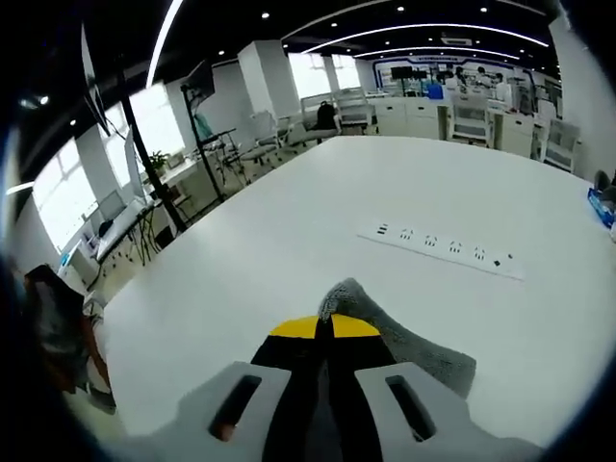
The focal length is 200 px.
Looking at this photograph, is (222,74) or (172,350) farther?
(222,74)

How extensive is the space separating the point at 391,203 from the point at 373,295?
0.212 metres

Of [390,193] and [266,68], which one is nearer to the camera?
[390,193]

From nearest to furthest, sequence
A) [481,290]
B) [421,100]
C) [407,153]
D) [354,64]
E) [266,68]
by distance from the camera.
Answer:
[481,290], [407,153], [421,100], [266,68], [354,64]

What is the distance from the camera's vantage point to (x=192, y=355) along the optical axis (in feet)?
0.672

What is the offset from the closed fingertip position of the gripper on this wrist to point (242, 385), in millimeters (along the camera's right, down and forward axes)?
(-36, -3, -80)

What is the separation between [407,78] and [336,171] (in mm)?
5341

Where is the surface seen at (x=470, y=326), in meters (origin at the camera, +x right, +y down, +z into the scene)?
(0.175, 0.118, 0.163)

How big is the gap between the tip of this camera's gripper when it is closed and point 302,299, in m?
0.145

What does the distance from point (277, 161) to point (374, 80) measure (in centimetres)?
520.7

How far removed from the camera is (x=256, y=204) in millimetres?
527

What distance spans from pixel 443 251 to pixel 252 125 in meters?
3.420

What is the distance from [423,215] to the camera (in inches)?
13.34

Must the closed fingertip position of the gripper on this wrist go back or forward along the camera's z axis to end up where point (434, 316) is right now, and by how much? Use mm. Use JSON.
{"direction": "forward", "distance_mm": 65}

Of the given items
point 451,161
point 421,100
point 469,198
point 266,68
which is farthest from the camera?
point 266,68

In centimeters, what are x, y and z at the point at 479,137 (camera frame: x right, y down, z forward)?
(173.2, -94.3, 151.4)

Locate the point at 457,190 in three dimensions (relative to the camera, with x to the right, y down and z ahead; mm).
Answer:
(313, -78, 376)

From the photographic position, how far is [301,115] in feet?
8.592

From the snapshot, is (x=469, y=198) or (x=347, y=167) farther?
(x=347, y=167)

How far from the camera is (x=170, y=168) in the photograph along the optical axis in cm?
202.3

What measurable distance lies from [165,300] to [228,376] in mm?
389

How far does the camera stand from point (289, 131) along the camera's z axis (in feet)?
10.148

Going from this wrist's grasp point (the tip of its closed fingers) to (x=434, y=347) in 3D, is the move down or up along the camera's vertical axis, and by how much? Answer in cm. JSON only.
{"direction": "down", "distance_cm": 6.5}

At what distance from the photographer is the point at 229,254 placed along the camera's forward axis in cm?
37.6

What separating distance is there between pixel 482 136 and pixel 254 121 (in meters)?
3.235

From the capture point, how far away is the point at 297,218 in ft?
1.397

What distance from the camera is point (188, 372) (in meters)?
0.182
